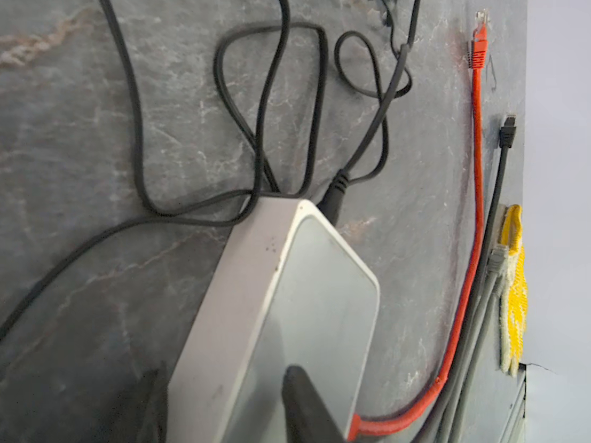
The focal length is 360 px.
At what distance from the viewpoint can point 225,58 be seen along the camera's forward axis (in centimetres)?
10.8

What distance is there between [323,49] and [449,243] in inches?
8.22

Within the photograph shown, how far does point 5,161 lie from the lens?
61mm

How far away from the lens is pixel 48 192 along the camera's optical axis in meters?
0.069

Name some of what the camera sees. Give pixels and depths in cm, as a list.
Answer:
- switch [298,304]: 11.0 cm

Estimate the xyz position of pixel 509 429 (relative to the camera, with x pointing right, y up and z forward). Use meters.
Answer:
(0.281, -0.265, 0.604)

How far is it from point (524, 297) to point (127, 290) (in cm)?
62.1

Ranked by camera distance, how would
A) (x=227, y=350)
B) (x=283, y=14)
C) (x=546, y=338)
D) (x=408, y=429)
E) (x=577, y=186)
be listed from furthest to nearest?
(x=546, y=338) > (x=577, y=186) > (x=408, y=429) > (x=283, y=14) > (x=227, y=350)

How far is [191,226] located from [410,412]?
0.701 feet

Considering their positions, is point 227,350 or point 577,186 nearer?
point 227,350

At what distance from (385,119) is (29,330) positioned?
0.184 metres

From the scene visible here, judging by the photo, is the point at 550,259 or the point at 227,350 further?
the point at 550,259

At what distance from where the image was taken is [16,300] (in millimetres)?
66

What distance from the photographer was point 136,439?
0.222 ft

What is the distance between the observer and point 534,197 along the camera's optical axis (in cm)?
66.7

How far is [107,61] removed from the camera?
76 millimetres

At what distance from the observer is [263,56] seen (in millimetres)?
122

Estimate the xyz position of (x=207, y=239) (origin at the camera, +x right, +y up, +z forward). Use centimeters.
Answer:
(-2.7, -0.5, 10.8)
